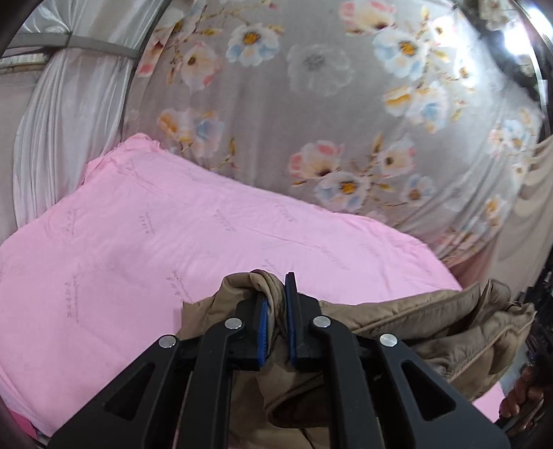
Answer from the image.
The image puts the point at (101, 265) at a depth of 12.2 inches.
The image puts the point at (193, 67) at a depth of 21.3 inches.
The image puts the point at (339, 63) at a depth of 20.2 inches.
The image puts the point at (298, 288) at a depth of 19.0 inches.
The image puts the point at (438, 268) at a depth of 30.7 inches.
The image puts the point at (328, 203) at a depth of 33.6 inches.
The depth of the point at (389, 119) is 23.7 inches.
